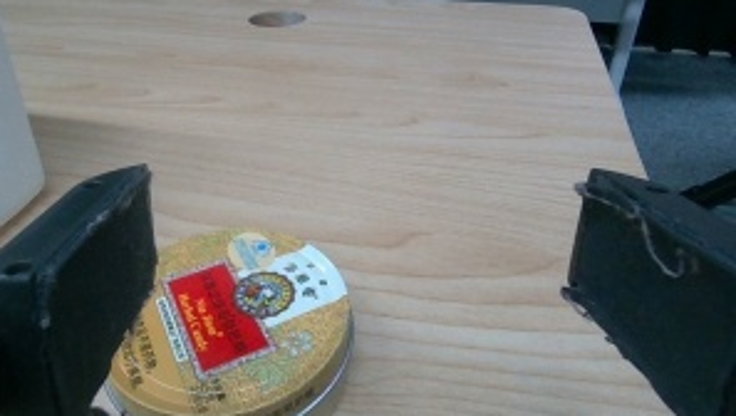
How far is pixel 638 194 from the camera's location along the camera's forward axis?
8.7 cm

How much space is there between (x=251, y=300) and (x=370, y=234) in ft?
0.243

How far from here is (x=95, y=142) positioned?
26.9 centimetres

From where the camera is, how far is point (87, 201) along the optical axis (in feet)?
0.256

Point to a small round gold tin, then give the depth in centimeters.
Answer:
(234,338), 14.1 centimeters

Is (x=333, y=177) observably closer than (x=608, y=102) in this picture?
Yes

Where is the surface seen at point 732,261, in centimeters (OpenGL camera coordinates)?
(4.3, -0.6, -7.0)

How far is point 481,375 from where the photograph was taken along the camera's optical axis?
6.52 inches

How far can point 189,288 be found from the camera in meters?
0.155

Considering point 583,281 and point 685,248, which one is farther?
point 583,281

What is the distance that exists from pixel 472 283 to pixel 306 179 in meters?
0.091

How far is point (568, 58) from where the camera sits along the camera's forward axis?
0.382 metres

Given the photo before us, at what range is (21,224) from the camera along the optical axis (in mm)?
209

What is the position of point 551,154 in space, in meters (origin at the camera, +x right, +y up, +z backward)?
(0.088, 0.026, -0.272)

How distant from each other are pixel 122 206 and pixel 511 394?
0.124 metres

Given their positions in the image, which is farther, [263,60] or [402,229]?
[263,60]

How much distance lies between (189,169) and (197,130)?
41 millimetres

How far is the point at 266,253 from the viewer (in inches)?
6.64
